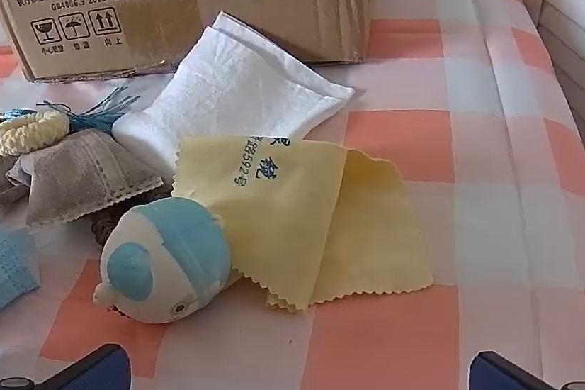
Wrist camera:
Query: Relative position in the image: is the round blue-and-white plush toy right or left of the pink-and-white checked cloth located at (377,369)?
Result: left
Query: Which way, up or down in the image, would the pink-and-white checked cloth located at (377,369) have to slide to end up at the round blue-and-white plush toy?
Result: up
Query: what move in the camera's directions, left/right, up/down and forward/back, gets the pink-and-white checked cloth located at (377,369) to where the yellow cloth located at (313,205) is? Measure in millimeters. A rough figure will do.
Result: left 22 mm, up 59 mm and forward 20 mm
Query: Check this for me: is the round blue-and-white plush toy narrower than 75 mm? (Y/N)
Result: Y
